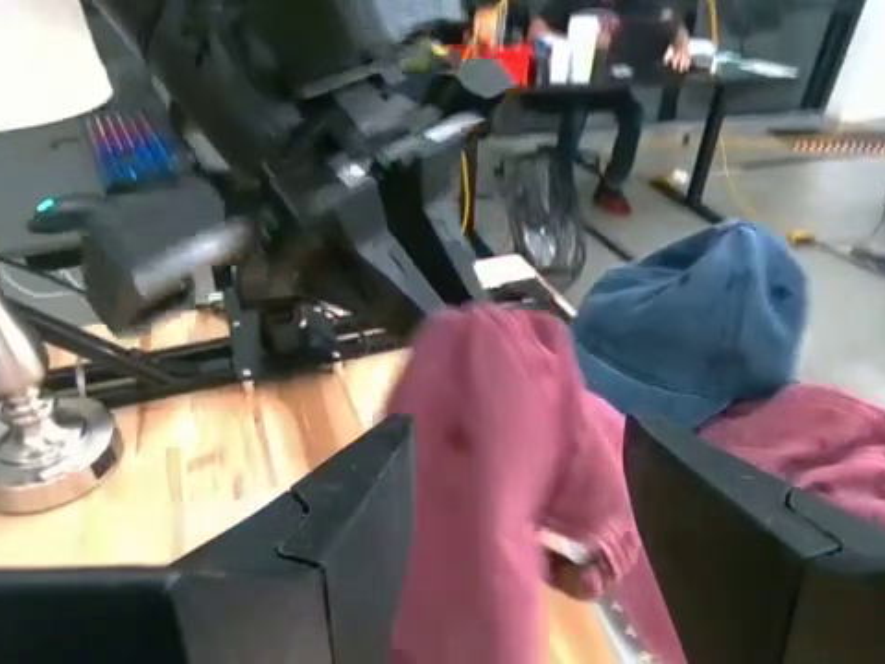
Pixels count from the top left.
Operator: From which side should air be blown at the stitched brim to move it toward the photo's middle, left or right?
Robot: right
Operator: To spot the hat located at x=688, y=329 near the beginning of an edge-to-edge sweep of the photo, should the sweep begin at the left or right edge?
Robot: right
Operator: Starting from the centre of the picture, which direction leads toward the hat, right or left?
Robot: right
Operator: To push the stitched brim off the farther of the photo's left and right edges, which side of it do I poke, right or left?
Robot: right
